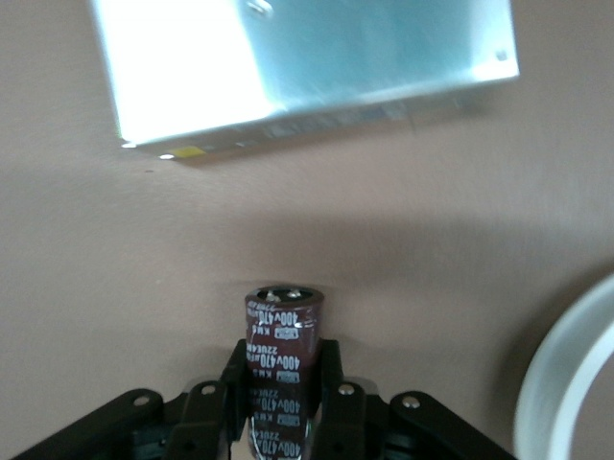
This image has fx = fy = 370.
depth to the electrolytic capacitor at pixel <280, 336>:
5 in
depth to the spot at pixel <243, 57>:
5 in
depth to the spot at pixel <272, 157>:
6 in
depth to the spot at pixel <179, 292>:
6 in
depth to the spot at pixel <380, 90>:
5 in
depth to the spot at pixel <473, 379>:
7 in
